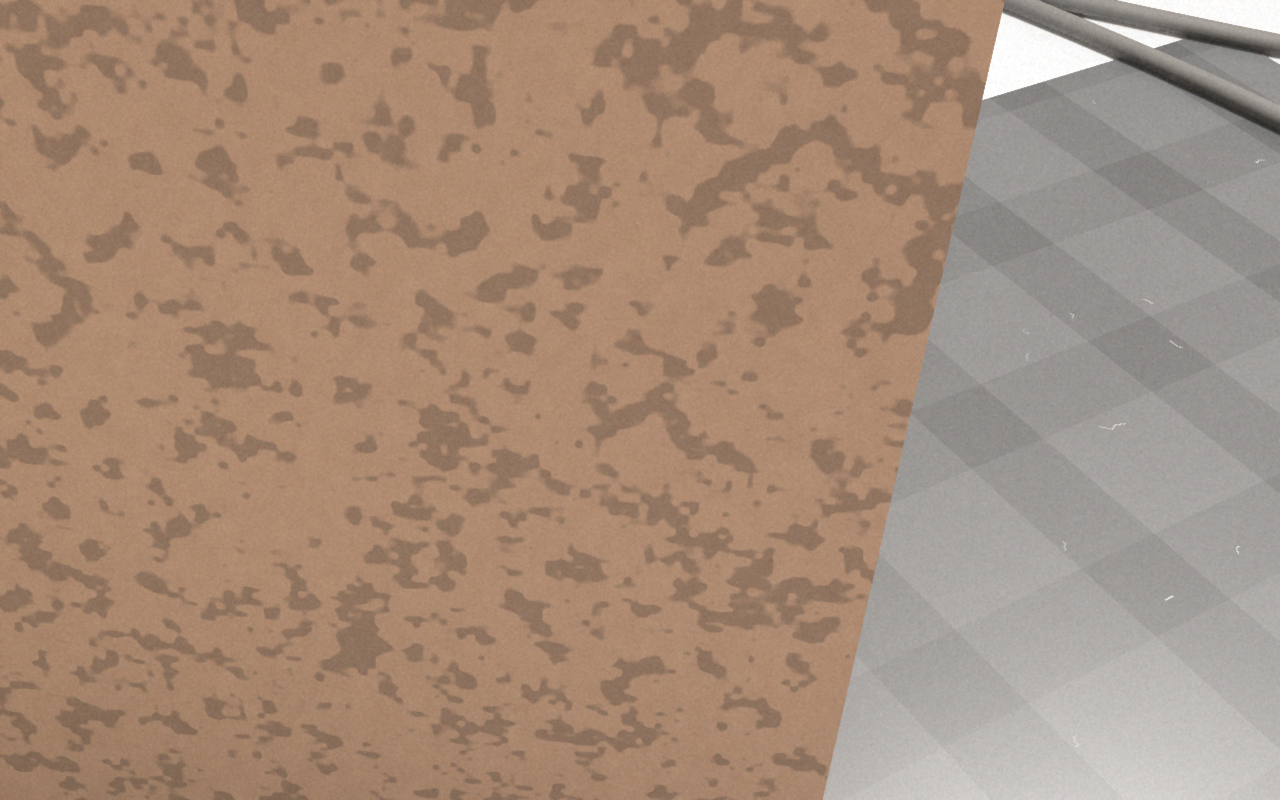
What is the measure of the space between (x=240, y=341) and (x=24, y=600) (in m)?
0.04

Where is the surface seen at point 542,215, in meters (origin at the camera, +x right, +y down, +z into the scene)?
(-0.008, -0.015, 0.143)

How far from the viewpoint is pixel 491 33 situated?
5.22 inches

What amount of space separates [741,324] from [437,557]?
42mm

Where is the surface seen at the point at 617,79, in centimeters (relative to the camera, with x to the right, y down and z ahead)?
(-0.2, -2.5, 13.4)

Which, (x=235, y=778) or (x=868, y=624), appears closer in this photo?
(x=235, y=778)

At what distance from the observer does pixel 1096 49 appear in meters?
0.53

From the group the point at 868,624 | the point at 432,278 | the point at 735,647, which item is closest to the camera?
the point at 432,278

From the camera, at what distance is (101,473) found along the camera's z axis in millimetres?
166

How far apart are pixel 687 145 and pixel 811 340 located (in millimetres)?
22

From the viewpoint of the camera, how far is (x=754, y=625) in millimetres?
173

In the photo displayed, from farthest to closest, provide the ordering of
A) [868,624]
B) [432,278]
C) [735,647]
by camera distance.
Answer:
[868,624] → [735,647] → [432,278]

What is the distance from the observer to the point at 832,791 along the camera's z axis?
31.1 cm

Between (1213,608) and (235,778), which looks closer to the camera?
(235,778)

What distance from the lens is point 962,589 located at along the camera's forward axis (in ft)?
1.15

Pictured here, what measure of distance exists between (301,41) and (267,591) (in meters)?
0.06

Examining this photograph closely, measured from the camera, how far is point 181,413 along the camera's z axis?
160mm

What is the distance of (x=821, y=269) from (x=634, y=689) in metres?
0.06

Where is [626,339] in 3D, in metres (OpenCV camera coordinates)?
(-0.001, -0.005, 0.151)

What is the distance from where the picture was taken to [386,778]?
19.3 cm

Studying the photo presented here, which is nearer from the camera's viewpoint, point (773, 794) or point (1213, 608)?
point (773, 794)

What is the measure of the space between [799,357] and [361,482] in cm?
4.4

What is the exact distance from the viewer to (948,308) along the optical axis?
42.4 cm
